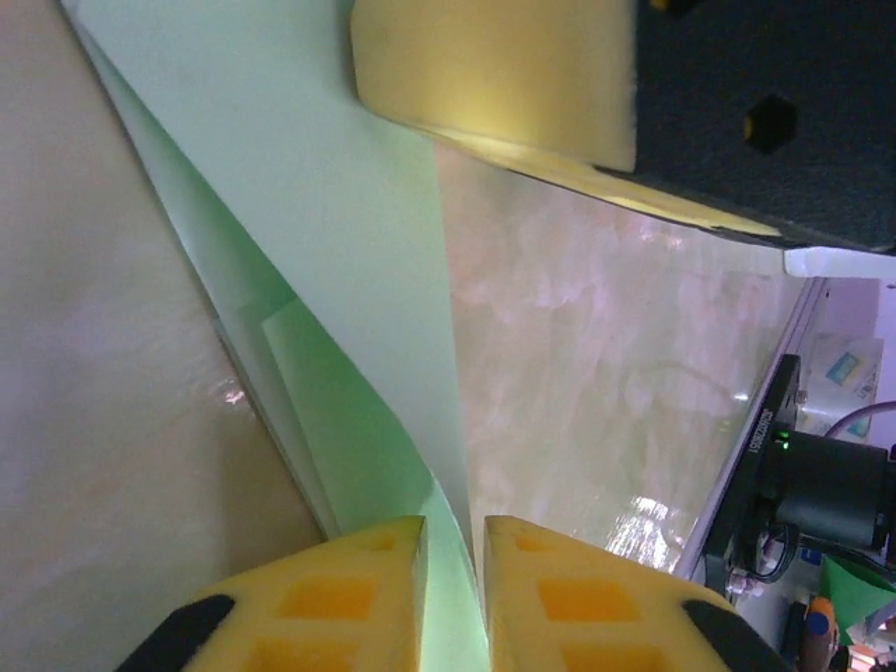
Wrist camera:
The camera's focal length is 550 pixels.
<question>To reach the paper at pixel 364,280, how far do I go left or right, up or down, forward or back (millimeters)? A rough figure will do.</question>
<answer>left by 14mm, then up by 39mm, then forward by 9mm</answer>
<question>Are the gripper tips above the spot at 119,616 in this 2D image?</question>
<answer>yes</answer>
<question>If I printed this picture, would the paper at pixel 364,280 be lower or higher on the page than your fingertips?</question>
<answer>higher</answer>
